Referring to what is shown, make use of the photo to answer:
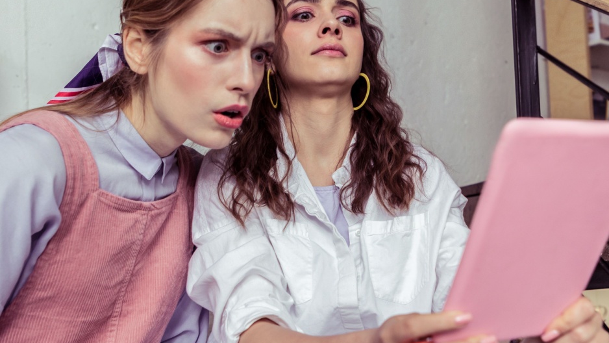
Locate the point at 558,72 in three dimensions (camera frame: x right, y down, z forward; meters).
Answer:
(1.36, -0.53, 3.36)

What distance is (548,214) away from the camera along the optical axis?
59cm

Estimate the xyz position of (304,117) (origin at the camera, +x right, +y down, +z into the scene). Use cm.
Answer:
(0, -11, 136)

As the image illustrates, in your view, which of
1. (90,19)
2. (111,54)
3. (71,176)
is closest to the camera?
(71,176)

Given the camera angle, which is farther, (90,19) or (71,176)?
(90,19)

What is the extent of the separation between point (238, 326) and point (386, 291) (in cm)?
31

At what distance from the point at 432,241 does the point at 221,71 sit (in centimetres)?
51

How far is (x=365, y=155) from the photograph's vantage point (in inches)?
52.6

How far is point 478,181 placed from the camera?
110 inches

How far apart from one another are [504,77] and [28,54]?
1.99 metres

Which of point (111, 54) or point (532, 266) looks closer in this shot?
point (532, 266)

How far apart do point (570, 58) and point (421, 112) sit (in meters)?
1.23

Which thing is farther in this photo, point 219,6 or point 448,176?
point 448,176

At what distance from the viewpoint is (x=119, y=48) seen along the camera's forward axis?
1237mm

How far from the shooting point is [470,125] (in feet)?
9.10

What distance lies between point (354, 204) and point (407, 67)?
142cm

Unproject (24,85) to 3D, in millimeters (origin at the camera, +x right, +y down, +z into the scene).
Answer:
(-862, -263, 2070)

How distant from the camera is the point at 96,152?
1087mm

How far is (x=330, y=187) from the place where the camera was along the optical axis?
51.7 inches

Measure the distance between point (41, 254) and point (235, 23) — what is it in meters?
0.48

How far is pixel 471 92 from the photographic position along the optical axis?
9.15 ft

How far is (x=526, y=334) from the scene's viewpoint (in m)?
0.70

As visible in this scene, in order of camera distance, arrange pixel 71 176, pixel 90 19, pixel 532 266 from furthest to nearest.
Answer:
pixel 90 19 → pixel 71 176 → pixel 532 266
